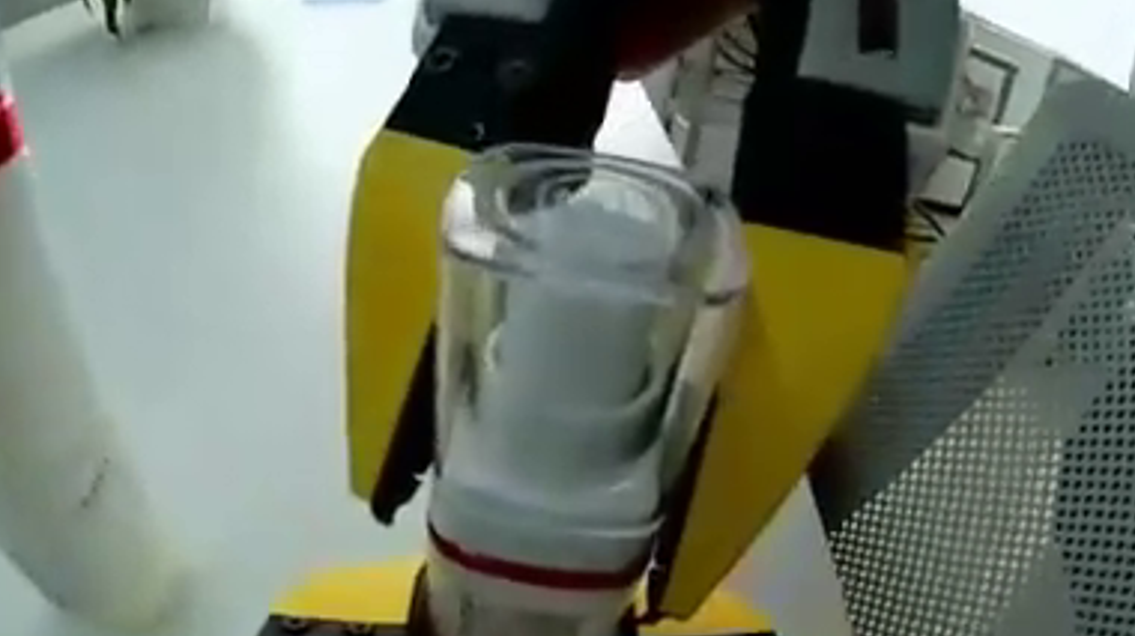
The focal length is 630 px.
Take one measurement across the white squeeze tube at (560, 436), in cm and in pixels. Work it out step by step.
Actual size: about 2.9 cm
Edges: (438, 430), (695, 443)
Apparent size = sqrt((695 - 438)^2 + (443 - 430)^2) = 257 px
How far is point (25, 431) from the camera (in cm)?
8.4
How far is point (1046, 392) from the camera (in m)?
0.14
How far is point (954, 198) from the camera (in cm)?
221.2
